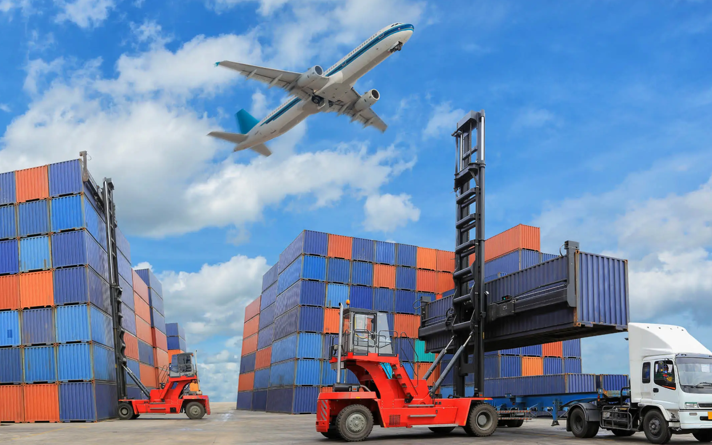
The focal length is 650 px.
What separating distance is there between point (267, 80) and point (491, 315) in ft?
67.9

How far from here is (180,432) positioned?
2345 cm

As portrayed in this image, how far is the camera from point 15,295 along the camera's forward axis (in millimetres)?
35422

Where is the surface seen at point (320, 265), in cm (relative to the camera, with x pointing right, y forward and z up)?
(-249, 4531, -295)

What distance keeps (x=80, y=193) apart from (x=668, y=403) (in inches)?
1210

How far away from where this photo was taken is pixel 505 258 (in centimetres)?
4559

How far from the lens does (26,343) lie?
34.9 m

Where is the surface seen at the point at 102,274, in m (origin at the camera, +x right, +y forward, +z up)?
(-15.16, 38.99, -3.12)

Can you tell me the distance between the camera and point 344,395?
1752 centimetres

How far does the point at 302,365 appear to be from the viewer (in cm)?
4374

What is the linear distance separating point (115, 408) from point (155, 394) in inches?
184

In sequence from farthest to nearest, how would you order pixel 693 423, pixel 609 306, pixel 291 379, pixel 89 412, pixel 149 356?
pixel 149 356 → pixel 291 379 → pixel 89 412 → pixel 609 306 → pixel 693 423

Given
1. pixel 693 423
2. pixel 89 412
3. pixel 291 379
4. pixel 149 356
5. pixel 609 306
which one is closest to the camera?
pixel 693 423

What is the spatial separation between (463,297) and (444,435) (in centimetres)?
479

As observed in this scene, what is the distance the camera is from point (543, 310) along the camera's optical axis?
2051 centimetres

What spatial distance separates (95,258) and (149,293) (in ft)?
113

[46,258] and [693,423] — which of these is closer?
[693,423]

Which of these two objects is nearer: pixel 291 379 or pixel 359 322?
pixel 359 322

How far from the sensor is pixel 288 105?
131ft

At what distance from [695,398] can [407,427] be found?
8312 millimetres

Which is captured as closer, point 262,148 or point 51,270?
point 51,270

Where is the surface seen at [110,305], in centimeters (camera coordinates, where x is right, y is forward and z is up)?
(-1499, 3973, -504)

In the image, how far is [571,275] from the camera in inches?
745
